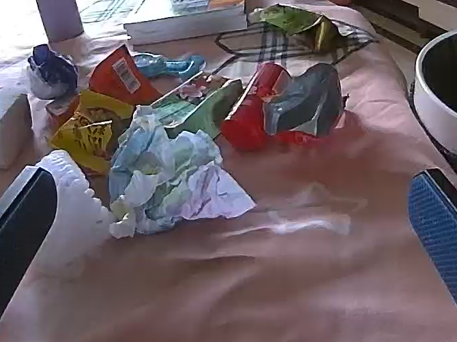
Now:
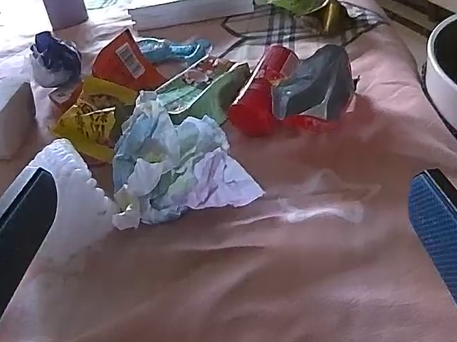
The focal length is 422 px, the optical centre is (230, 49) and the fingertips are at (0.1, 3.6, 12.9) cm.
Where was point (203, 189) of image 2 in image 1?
[196, 201]
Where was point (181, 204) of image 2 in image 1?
[175, 215]
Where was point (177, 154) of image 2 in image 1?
[172, 167]
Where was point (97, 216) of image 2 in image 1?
[94, 224]
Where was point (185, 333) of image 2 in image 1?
[181, 337]
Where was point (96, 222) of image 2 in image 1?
[93, 230]
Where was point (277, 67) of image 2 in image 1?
[269, 84]
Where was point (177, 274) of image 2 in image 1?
[172, 281]
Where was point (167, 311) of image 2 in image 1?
[163, 316]
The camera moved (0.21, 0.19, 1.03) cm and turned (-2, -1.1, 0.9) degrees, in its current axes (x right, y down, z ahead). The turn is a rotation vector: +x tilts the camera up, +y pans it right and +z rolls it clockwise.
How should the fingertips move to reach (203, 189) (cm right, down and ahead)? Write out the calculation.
In image 1: (196, 201)
Lens distortion: small
Without the rotation = (196, 201) rotated by (2, 1.1, -0.9) degrees = (207, 185)
Parallax in x = 207 - 203 = 4 px, too small to triangulate
Depth by eye: about 22.3 cm
Right of the camera: about -1.5 cm
Down from the camera: about 7.7 cm
From the fingertips = (right, down, depth) - fingertips = (-1.5, 7.7, 22.3) - (0.1, 3.6, 12.9) = (-1.6, 4.1, 9.4) cm
Would the fingertips close on that exact spot? no
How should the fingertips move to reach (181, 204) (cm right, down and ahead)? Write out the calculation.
In image 1: (175, 215)
Lens distortion: too large to triangulate
Depth by eye: about 22.3 cm
Right of the camera: about -2.8 cm
Down from the camera: about 8.7 cm
From the fingertips = (right, down, depth) - fingertips = (-2.8, 8.7, 22.3) - (0.1, 3.6, 12.9) = (-2.9, 5.1, 9.4) cm
Would the fingertips close on that exact spot? no
